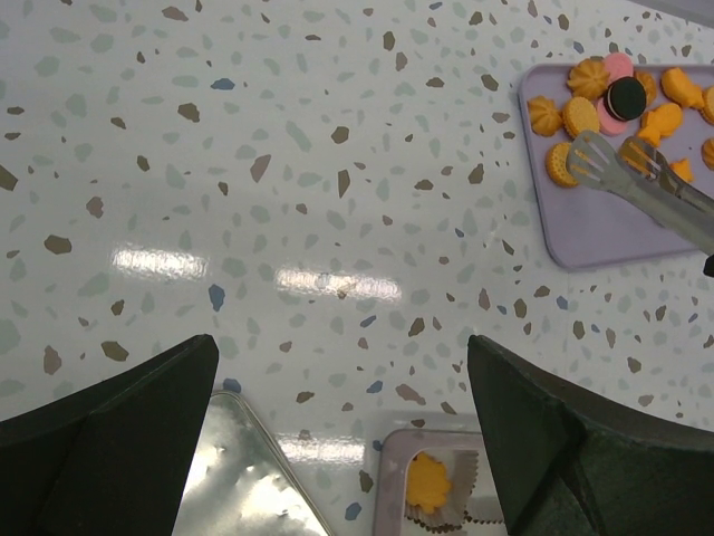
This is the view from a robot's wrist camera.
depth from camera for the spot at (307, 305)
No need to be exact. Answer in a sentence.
From the lens, the spot at (307, 305) is about 37 centimeters away.
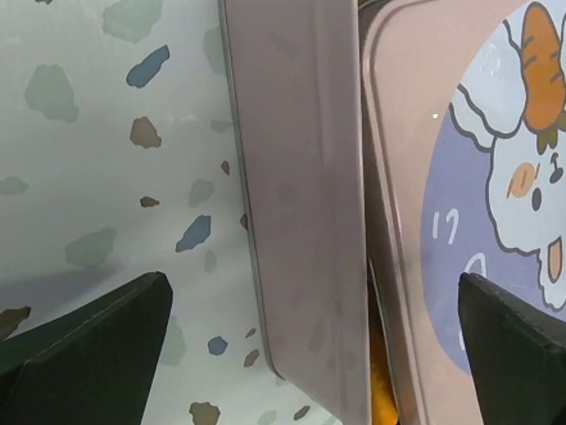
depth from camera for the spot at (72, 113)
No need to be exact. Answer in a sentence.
From the lens, the spot at (72, 113) is about 14 centimeters away.
